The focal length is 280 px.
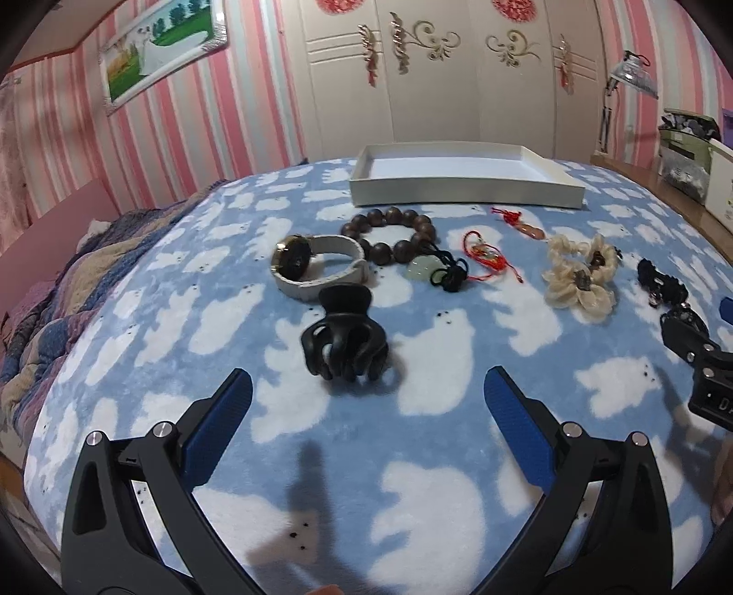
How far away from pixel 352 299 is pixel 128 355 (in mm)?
217

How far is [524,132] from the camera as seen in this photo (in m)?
1.014

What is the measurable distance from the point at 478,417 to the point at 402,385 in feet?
0.154

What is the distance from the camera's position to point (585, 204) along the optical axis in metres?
0.320

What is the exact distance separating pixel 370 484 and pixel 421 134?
1.282 meters

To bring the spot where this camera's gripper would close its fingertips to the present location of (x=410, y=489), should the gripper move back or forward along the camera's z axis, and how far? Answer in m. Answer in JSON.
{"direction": "back", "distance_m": 0.025}

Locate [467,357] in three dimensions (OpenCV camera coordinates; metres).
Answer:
(0.061, 0.039, 0.161)

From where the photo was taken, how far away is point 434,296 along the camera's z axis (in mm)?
207

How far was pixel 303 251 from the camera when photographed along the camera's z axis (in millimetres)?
240

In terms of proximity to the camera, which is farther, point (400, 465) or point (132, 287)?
point (132, 287)

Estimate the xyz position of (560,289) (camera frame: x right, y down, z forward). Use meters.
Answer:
(0.146, -0.002, 0.178)

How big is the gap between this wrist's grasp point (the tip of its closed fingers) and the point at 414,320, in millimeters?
71

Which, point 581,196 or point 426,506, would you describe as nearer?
point 426,506

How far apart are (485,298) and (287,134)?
6.122 feet

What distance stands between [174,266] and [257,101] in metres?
1.755

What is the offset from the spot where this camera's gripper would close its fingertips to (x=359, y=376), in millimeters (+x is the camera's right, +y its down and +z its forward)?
(-4, 15, 31)

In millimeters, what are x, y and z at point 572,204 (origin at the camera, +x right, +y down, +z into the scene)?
(289, -123, 305)

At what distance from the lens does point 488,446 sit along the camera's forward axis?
11.6cm

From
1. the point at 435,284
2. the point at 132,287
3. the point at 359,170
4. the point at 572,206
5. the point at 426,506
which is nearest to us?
the point at 426,506

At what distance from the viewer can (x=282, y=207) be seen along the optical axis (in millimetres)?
378

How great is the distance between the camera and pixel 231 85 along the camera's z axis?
4.458ft

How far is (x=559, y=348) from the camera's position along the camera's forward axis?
6.00 inches

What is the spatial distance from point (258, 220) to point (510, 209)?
32.9 centimetres

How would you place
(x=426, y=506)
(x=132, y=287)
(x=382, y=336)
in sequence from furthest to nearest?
1. (x=132, y=287)
2. (x=382, y=336)
3. (x=426, y=506)

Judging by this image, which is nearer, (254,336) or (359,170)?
(254,336)

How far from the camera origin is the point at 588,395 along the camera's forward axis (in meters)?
0.121

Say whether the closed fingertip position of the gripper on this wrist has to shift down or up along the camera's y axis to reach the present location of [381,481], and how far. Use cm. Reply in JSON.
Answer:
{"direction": "down", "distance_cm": 5.4}
